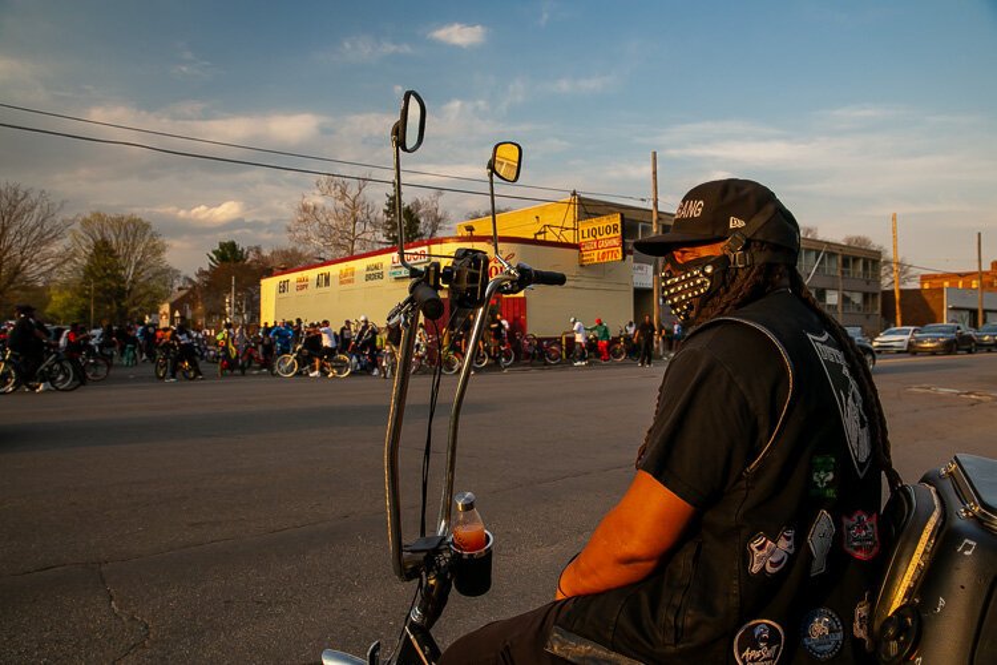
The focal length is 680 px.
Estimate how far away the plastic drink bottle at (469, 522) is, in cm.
187.8
